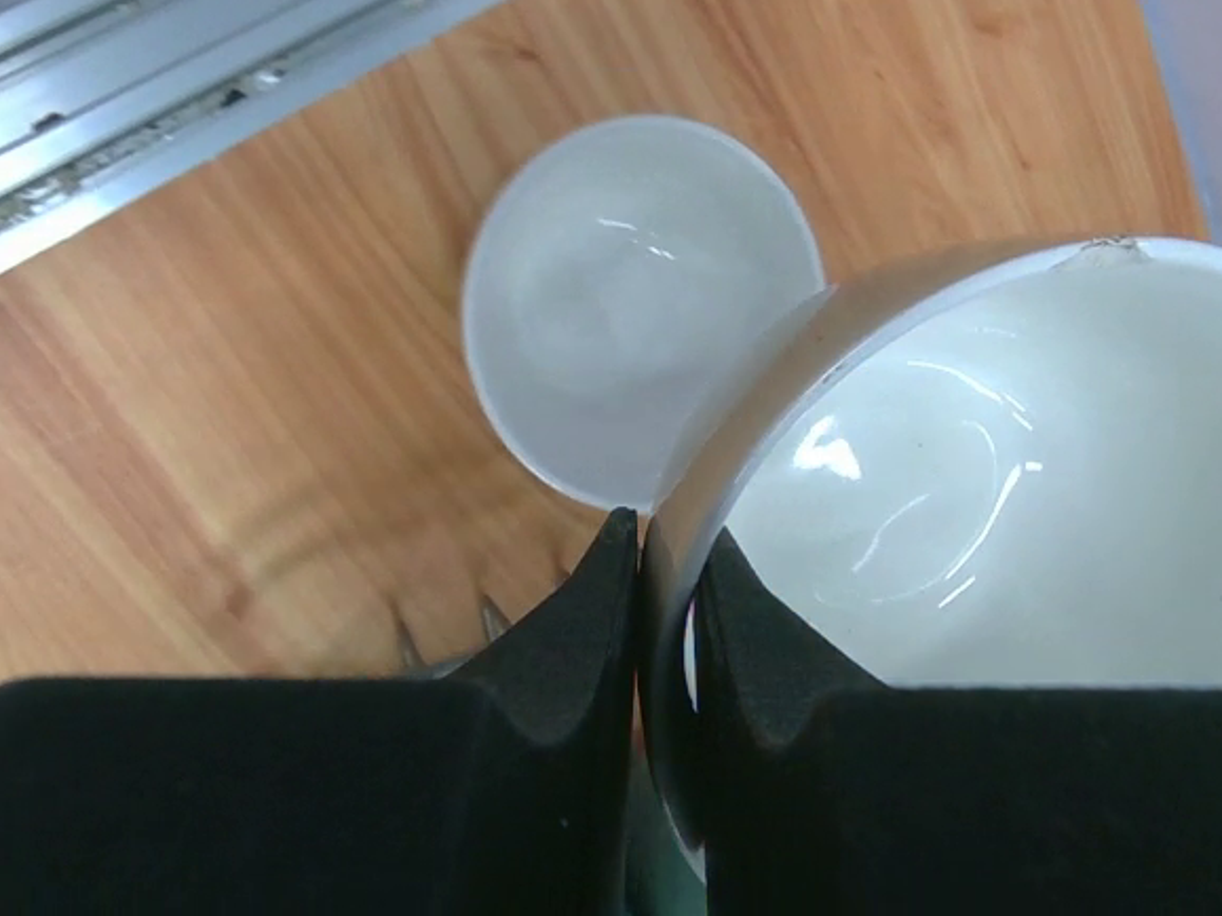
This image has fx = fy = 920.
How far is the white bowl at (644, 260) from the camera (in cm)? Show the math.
Real size ≈ 12.9 cm
Opposite edges: (504, 442), (738, 142)
Size in pixels = √((738 - 504)² + (442 - 142)²) = 380 px
Depth = focal length · real size / size in pixels = 920 · 12.9 / 380 = 31.2 cm
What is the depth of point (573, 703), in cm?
7.4
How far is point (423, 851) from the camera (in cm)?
3.2
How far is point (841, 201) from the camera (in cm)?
35.7
